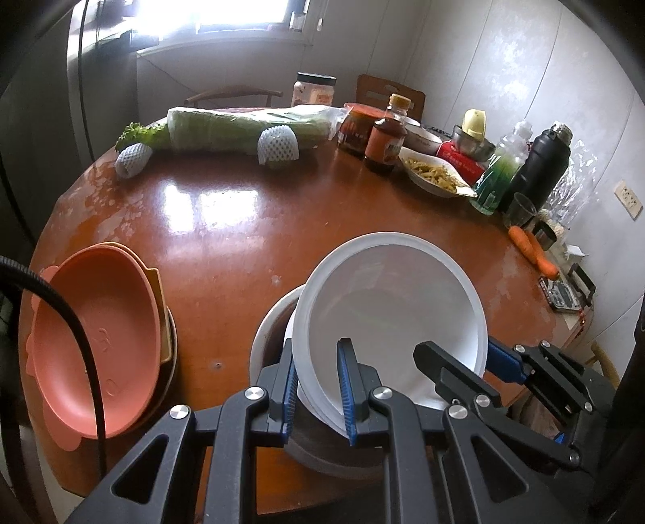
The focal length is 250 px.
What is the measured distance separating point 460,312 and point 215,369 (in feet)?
0.582

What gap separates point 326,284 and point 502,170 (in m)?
0.476

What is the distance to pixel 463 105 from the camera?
0.819 m

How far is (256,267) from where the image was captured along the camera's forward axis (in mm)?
237

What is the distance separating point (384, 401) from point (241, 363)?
0.451ft

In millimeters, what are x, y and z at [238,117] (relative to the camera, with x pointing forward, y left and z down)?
(310, 129, -259)

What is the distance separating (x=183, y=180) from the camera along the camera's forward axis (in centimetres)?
30.5

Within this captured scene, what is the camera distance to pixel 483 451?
4.8 centimetres

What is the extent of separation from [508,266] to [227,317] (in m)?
0.436

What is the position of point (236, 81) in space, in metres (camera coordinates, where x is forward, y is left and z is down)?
(0.910, 0.436, -1.037)

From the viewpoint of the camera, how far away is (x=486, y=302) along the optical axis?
275 millimetres

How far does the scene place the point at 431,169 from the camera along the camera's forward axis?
43.5 cm

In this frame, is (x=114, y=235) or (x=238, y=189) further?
(x=238, y=189)

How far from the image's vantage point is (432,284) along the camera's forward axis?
14.1cm

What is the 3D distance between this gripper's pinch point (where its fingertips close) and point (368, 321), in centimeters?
4.1

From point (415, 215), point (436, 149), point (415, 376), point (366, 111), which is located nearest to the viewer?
point (415, 376)

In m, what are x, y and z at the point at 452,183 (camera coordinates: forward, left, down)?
(0.440, -0.280, -0.208)

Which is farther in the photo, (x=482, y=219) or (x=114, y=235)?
(x=482, y=219)

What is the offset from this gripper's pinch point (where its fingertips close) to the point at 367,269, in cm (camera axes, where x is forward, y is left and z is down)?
(1.1, -2.8, -4.2)

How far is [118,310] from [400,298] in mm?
222

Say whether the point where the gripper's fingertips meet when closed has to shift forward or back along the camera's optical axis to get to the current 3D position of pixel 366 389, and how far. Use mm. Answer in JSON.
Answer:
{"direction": "back", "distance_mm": 48}

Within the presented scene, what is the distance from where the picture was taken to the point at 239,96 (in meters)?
0.944

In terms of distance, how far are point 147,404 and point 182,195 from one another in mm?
269

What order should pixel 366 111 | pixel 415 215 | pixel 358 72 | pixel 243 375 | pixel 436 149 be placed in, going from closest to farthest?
1. pixel 243 375
2. pixel 415 215
3. pixel 366 111
4. pixel 436 149
5. pixel 358 72

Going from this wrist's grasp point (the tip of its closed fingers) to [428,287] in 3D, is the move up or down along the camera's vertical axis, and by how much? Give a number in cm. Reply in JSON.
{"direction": "up", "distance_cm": 3.1}

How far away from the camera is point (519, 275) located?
0.335 metres

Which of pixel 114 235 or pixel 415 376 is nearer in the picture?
pixel 415 376
